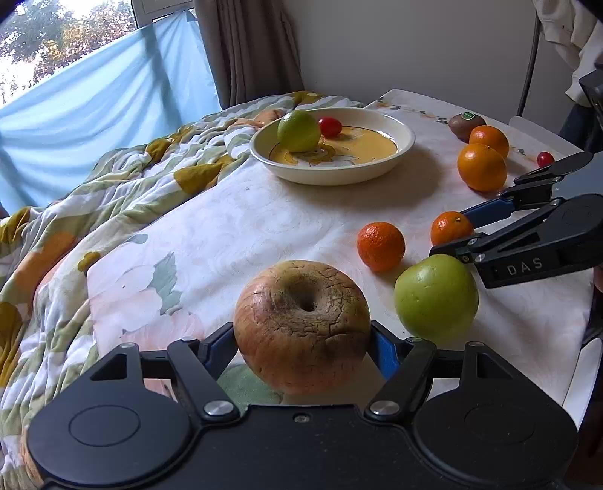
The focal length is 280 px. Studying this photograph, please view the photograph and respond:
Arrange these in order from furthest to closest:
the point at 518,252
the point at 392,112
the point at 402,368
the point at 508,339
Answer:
the point at 392,112, the point at 508,339, the point at 518,252, the point at 402,368

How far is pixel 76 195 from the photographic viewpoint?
0.60 metres

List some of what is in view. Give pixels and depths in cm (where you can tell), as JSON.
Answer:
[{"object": "cherry tomato", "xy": [545, 159]}, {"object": "crumpled floral quilt", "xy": [75, 210], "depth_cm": 58.0}, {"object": "wrinkled brownish apple", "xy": [303, 326], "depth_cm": 11.1}, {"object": "green apple", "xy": [435, 297], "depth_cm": 13.0}, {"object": "blue sheet", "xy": [94, 98], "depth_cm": 86.1}]

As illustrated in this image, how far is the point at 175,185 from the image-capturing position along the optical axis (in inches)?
24.27

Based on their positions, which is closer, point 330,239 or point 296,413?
point 296,413

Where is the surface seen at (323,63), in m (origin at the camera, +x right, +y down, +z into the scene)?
(0.103, -0.945, 1.079)

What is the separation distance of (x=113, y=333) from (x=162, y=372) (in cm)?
14.5

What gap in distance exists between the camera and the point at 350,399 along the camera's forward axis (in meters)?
0.14

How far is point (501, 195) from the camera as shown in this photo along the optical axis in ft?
0.57

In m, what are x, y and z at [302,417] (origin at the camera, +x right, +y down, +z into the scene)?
(0.000, 0.037, 0.061)

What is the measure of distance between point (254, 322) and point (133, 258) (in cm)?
20.3

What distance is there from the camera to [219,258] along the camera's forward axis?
0.746 feet

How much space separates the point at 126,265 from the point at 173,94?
1.32 metres

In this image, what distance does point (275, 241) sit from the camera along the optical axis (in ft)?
0.76

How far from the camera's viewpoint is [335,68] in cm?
105.1

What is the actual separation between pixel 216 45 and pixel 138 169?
74.8 cm

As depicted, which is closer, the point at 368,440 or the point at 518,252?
the point at 368,440

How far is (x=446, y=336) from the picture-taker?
5.23 inches
